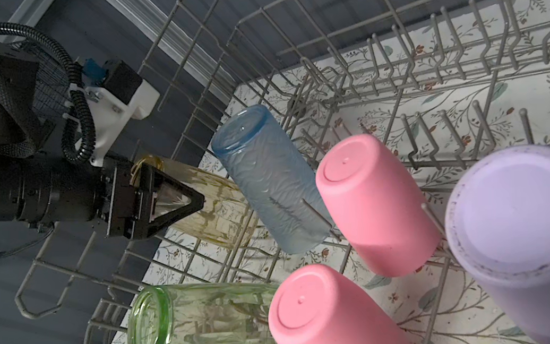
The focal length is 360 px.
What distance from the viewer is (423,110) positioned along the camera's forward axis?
0.440 m

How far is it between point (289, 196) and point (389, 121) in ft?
0.638

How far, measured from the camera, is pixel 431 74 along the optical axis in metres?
0.459

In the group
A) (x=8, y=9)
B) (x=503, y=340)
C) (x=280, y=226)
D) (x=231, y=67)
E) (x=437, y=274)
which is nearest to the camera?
(x=503, y=340)

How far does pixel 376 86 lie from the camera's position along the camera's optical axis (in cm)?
53.0

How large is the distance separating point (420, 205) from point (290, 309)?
131 mm

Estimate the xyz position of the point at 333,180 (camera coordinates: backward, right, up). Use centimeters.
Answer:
(-27.1, 4.5, -0.6)

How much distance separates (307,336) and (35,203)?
240 millimetres

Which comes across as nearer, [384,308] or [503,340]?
[503,340]

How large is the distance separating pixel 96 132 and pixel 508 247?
0.331 metres

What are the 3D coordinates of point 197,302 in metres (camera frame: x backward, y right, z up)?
(-0.309, -0.065, -0.105)

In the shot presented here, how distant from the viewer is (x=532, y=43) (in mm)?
369

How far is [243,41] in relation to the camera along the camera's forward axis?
32.07 inches

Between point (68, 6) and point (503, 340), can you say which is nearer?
point (503, 340)

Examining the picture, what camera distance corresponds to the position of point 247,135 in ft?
1.112

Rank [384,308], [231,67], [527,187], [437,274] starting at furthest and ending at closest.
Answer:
[231,67] > [384,308] > [437,274] > [527,187]

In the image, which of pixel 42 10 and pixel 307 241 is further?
pixel 42 10

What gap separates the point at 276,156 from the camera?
352mm

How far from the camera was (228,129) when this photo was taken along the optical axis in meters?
0.369

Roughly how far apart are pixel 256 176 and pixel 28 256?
0.580 m

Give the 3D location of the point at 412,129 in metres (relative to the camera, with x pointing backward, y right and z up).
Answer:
(-0.437, 0.174, 0.050)

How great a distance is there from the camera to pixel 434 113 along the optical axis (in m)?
0.425

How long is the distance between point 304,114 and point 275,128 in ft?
0.954
